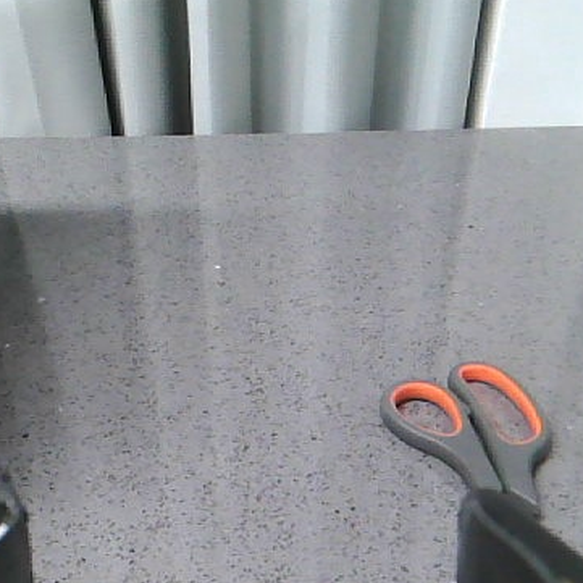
**Question:** Along the line the hand is pointing, how far ahead of the fingertips does the scissors at pixel column 494, row 461 lie? Answer in a sentence.
**Answer:** The fingertips would come level with the scissors at pixel column 494, row 461 after a forward move of 227 mm.

**Question:** Need to know: does aligning with the scissors at pixel column 494, row 461 require a leftward move of the jaws? True or false?
**Answer:** false

